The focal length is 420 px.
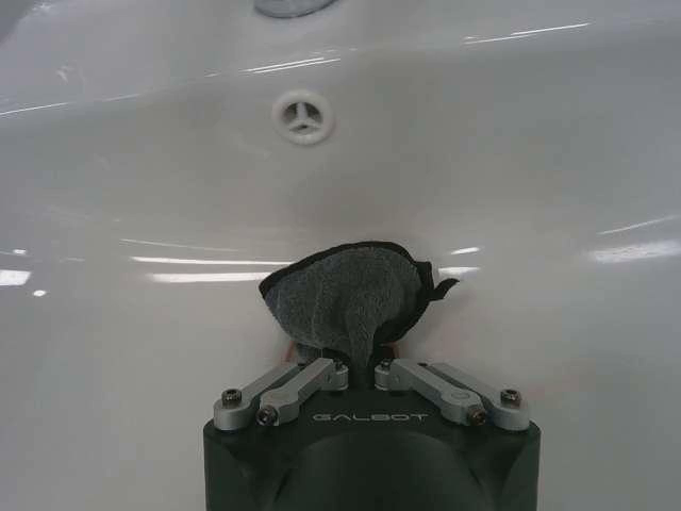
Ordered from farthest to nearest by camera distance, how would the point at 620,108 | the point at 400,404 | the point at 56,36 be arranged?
the point at 56,36
the point at 620,108
the point at 400,404

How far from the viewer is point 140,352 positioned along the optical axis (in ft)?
0.846

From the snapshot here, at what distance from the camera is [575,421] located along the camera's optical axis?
20.4 cm

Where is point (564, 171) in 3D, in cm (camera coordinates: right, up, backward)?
(11.1, 4.2, -19.7)

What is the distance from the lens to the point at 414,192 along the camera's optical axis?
0.217 metres

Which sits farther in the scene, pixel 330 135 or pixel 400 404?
pixel 330 135

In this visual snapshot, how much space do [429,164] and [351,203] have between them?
1.84 inches

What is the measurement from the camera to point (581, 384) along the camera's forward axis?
208 millimetres

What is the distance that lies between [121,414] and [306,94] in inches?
8.52

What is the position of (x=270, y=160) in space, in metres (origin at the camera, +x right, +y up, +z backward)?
(-0.032, 0.050, -0.211)

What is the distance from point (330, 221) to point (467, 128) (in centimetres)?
8.9

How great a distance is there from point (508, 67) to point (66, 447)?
1.029ft

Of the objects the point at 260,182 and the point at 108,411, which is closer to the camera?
the point at 260,182

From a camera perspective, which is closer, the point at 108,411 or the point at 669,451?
the point at 669,451

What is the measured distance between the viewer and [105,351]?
261 millimetres

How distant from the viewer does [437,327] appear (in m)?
0.233

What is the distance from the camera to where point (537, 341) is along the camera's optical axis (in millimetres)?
218

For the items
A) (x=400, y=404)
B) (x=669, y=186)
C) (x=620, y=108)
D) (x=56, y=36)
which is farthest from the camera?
(x=56, y=36)

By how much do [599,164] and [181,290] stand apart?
0.780ft

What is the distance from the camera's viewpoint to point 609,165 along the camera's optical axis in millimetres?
190

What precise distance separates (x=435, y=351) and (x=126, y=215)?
0.191m

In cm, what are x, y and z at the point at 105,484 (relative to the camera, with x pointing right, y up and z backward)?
(-13.3, -13.2, -24.0)

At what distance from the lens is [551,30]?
0.162m
